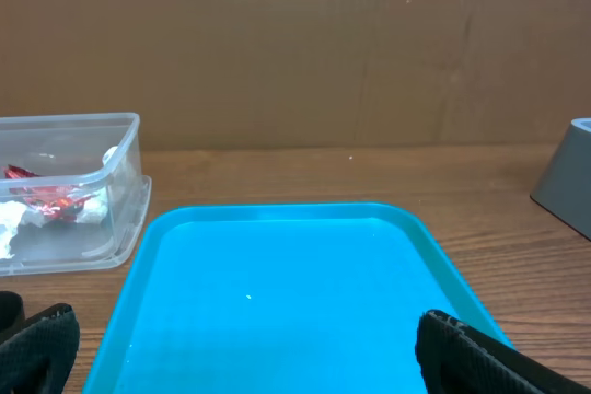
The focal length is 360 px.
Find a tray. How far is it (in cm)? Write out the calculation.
Pixel: (266, 284)
Edge pixels: (119, 298), (476, 298)
Size in pixels = 476 − 119 = 357 px
Real size ≈ 29.9 cm
Distance from the camera = focal length × real size / size in pixels = 360 × 29.9 / 357 = 30.2 cm
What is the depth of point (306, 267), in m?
0.35
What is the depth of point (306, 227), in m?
0.41
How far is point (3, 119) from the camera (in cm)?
43.7
